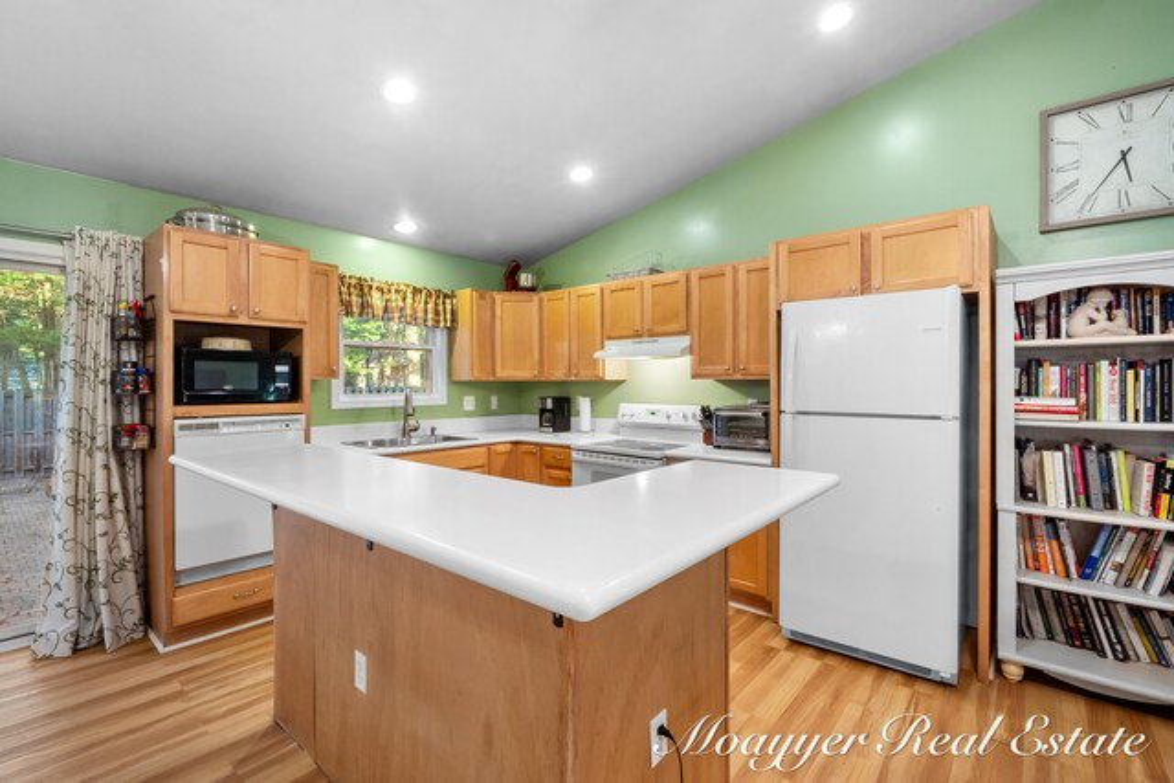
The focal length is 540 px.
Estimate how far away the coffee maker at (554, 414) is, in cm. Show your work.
Edges: (554, 395), (554, 432)
True size ~ 31.6 cm
Size in pixels = 432 - 395 = 37 px
Distance from the camera = focal length * true size / size in pixels = 540 * 31.6 / 37 = 461.2 cm
